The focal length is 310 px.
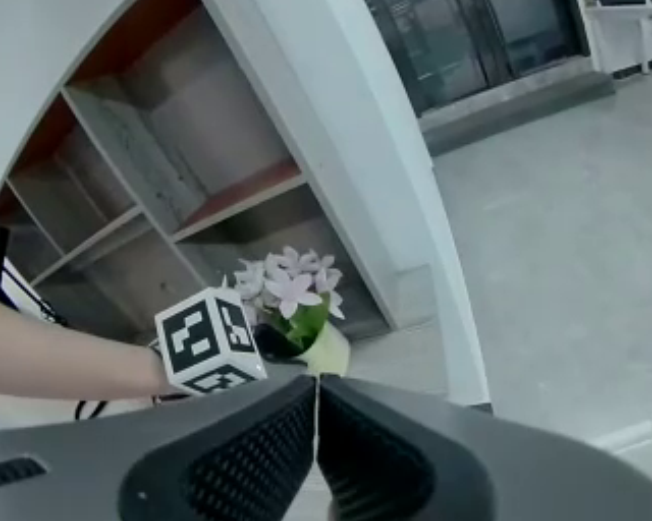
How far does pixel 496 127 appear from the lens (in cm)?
242.7

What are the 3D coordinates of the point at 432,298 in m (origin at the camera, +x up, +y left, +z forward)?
(-0.063, -0.173, 0.486)

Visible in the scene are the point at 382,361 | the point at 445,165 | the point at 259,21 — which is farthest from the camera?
the point at 445,165

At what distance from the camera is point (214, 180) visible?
1.681ft

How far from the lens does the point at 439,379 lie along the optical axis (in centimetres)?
37.4

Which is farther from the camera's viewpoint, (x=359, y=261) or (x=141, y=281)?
(x=141, y=281)

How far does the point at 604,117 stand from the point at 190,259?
9.561 ft

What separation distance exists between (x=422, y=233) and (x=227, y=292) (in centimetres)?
36.6

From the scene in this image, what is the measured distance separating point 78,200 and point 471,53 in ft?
10.987

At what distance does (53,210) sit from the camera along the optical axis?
521 millimetres

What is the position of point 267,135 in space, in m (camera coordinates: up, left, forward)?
(0.195, 0.091, 0.451)

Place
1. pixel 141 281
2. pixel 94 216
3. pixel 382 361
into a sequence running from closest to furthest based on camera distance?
pixel 382 361 < pixel 94 216 < pixel 141 281

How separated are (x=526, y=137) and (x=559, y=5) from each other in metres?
1.515

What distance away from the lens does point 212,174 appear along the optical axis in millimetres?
505

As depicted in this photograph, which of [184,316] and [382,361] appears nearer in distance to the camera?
[184,316]

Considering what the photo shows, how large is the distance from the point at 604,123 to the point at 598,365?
6.551 feet

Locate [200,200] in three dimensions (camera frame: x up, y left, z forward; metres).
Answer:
(0.105, 0.224, 0.519)

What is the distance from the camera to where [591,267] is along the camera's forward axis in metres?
1.090

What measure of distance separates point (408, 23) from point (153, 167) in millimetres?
3092

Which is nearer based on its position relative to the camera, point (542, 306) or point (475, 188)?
point (542, 306)

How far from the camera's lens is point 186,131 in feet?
1.512

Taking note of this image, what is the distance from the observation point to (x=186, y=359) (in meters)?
0.246

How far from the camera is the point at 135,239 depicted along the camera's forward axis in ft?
2.170
